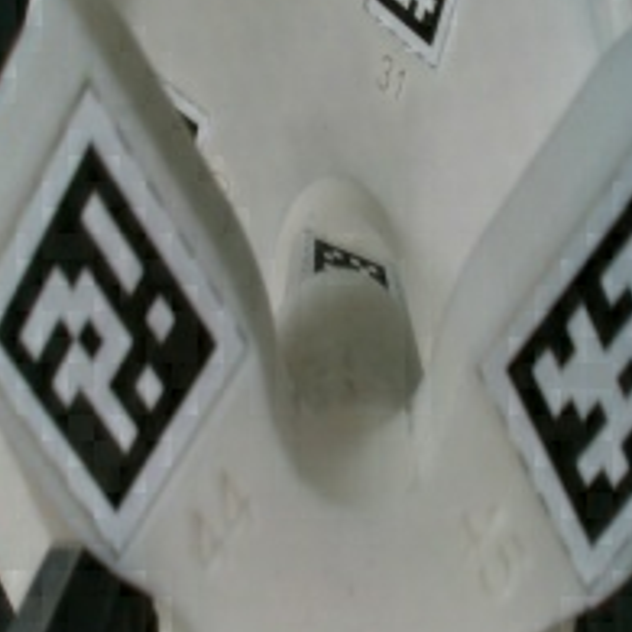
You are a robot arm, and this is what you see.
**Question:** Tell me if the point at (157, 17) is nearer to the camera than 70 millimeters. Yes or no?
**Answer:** No.

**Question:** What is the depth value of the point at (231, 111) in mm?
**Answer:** It's roughly 161 millimeters from the lens.

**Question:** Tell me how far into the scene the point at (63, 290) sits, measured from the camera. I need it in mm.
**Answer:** Approximately 56 millimeters.

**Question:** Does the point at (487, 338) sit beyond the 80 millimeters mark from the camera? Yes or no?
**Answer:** No.

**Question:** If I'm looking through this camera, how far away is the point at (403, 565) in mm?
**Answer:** Looks like 69 millimeters.

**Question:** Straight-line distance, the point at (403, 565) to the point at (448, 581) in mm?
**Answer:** Somewhere around 6 millimeters.

